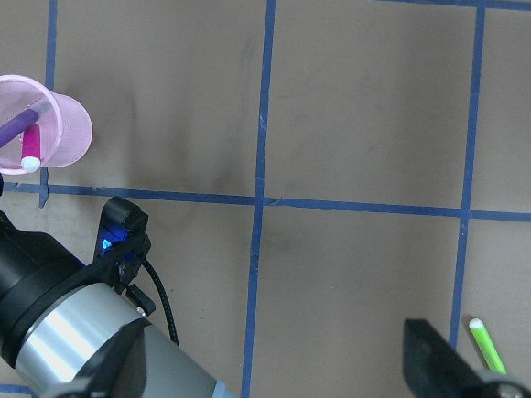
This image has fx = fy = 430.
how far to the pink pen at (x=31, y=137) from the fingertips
331 millimetres

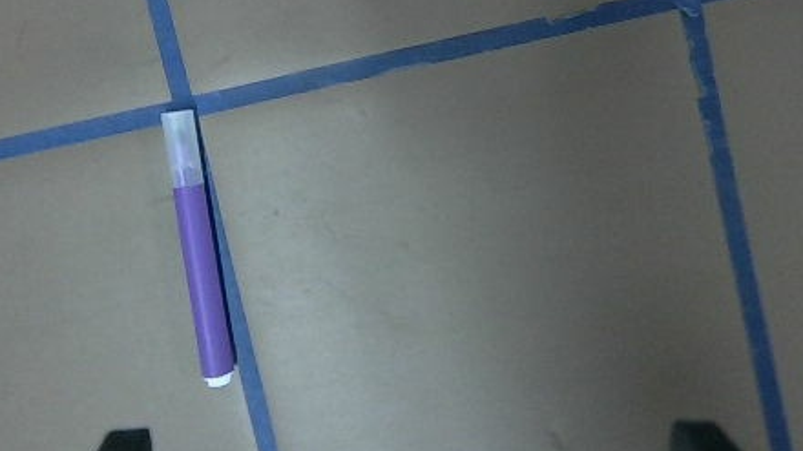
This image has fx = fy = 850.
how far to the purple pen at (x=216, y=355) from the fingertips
260 millimetres

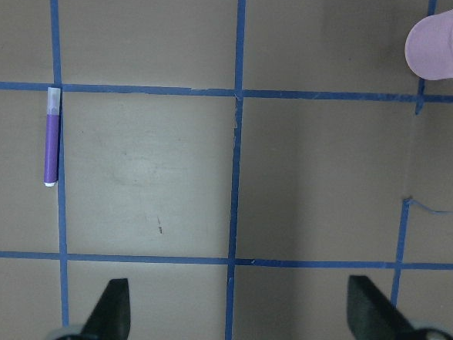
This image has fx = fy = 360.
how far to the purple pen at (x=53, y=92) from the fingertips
404 millimetres

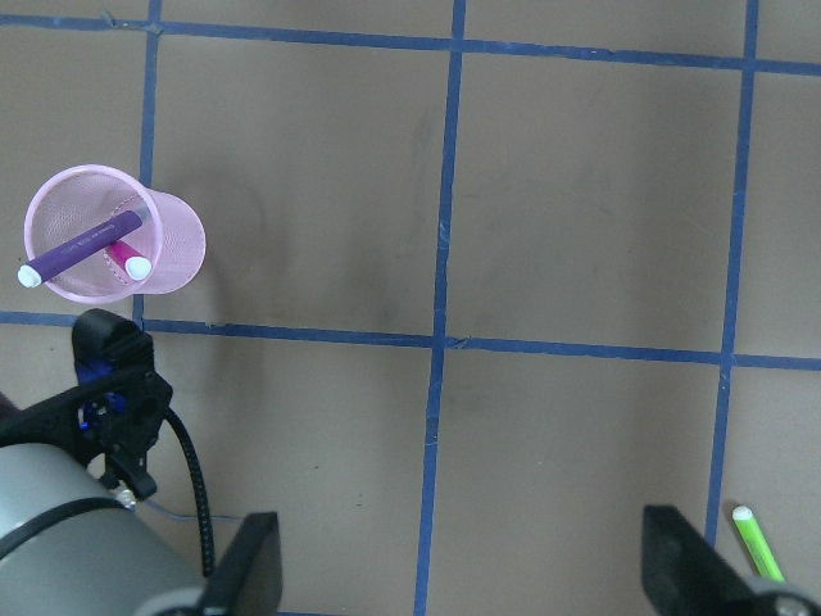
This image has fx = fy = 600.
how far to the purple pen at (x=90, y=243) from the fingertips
341 millimetres

